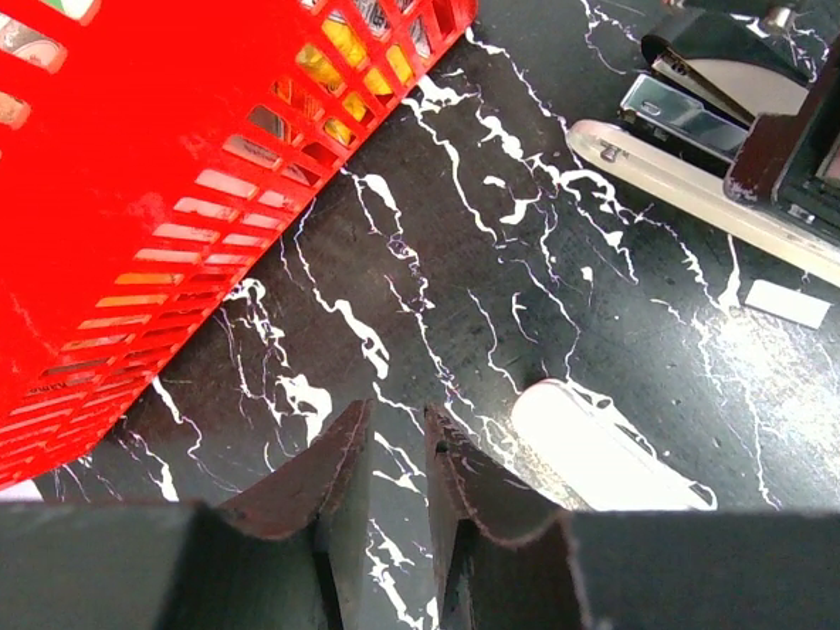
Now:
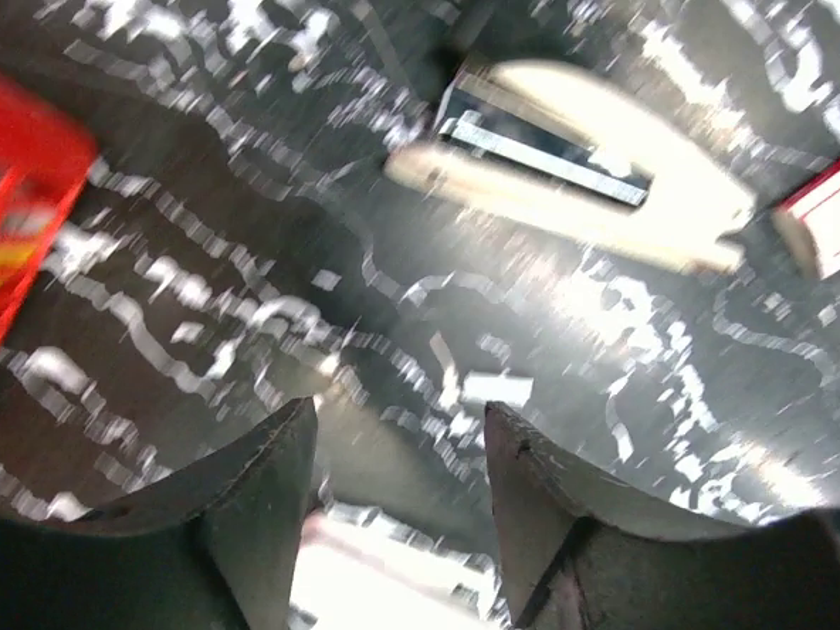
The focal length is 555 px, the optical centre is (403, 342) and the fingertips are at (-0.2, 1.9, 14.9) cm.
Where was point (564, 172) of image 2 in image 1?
out of view
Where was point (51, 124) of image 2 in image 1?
out of view
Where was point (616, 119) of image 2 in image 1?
out of view
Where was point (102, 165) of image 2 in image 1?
[471, 31]
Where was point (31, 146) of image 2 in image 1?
out of view
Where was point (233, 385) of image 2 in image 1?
[520, 235]
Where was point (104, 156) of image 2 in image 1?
[474, 25]
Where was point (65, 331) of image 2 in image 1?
[399, 160]
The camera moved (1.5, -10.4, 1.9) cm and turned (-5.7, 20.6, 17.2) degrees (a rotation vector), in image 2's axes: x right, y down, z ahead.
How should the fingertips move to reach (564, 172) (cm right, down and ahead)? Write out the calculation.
Same point in image 1: out of view, so can't triangulate
Depth ≈ 22.8 cm
Right of the camera = (x - centre x) × depth / focal length = (564 - 403) × 22.8 / 555 = 6.6 cm
Down from the camera = (y - centre y) × depth / focal length = (172 - 342) × 22.8 / 555 = -7.0 cm
Offset = (right, down, depth) - fingertips = (6.6, -7.0, 22.8) - (-0.2, 1.9, 14.9) = (6.8, -8.9, 7.9) cm
Would the fingertips close on that exact spot? no
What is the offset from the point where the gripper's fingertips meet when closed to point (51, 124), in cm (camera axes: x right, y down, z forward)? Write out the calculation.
Same point in image 1: out of view, so can't triangulate
Depth ≈ 20.6 cm
Right of the camera ≈ -13.2 cm
Down from the camera ≈ -8.2 cm
Offset = (right, down, depth) - fingertips = (-13.2, -8.2, 20.6) - (-0.2, 1.9, 14.9) = (-13.0, -10.1, 5.7) cm
Would the fingertips close on that exact spot? no
